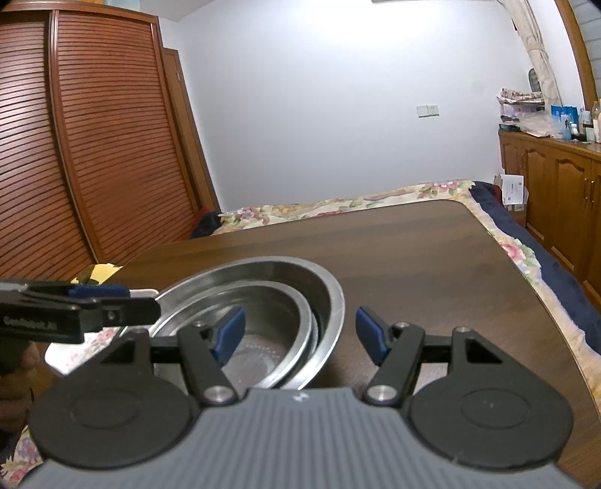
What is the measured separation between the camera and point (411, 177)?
1.95m

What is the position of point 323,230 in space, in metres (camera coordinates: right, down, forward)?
(0.030, -0.023, 0.406)

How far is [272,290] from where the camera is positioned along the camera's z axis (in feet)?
0.61

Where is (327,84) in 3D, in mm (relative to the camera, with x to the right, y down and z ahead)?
(181, -1197, 1811)

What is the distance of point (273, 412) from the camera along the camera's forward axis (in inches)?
1.93

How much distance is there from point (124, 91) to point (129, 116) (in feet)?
0.43

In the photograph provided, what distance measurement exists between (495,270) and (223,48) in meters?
2.49

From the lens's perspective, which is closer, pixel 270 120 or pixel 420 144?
pixel 420 144

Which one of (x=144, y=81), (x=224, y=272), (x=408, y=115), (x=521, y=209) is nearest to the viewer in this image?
(x=224, y=272)

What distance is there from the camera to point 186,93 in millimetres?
2044

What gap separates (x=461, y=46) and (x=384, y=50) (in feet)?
1.98

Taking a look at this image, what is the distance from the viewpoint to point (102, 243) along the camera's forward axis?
2.771 feet

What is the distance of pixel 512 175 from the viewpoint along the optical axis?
4.752 feet

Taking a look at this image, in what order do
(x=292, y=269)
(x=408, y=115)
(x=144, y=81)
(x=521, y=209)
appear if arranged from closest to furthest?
(x=292, y=269)
(x=144, y=81)
(x=521, y=209)
(x=408, y=115)

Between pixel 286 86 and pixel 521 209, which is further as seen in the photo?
pixel 286 86

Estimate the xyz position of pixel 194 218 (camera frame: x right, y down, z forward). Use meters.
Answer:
(-0.584, -0.149, 1.414)

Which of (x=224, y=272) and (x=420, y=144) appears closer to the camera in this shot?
(x=224, y=272)

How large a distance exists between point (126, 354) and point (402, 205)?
1.377 ft

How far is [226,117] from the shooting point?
2107 millimetres

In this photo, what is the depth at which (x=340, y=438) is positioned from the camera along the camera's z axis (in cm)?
4.2

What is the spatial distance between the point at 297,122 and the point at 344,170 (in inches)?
20.53

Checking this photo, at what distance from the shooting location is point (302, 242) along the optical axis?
385 millimetres

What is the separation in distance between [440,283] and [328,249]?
15.3 cm
